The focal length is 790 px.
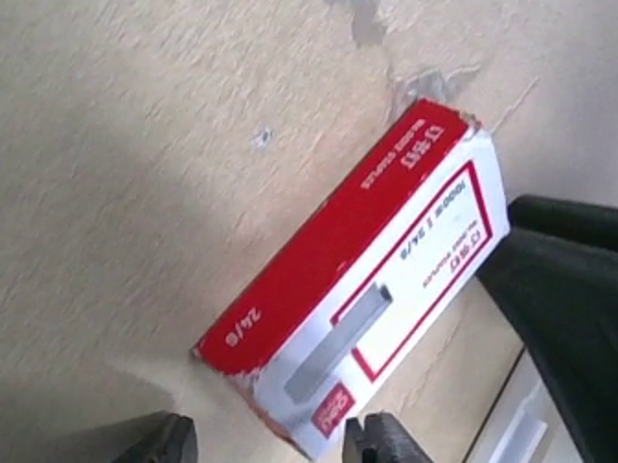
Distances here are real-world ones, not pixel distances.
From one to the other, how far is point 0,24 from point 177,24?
0.085ft

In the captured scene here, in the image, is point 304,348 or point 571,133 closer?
point 304,348

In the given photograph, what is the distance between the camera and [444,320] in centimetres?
20.7

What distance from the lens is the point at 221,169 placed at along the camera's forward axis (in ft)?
0.436

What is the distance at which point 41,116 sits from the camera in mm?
107

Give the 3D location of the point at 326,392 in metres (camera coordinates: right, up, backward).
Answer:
(0.003, -0.031, -0.152)

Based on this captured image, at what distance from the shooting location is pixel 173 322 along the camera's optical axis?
0.456ft

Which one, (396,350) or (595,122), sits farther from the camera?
(595,122)

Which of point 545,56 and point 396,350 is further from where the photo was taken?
point 545,56

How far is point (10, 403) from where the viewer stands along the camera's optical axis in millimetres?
121

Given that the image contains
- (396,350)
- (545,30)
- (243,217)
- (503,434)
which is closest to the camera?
(243,217)

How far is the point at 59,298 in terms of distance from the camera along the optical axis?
12.0cm

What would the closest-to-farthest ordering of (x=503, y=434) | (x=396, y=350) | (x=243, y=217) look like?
(x=243, y=217)
(x=396, y=350)
(x=503, y=434)

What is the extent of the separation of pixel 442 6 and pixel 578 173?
93 mm

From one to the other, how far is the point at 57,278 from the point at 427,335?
11.2 centimetres

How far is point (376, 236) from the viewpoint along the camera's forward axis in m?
0.146

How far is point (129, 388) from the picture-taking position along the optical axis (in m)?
0.137

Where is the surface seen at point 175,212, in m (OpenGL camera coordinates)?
(-0.022, 0.003, -0.130)

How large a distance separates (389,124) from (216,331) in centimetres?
5.3

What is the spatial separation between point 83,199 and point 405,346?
0.253 ft

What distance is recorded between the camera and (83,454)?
0.446 feet

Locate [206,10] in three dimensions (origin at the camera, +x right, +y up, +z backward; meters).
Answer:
(-0.015, 0.032, -0.119)

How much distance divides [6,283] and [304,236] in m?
0.058
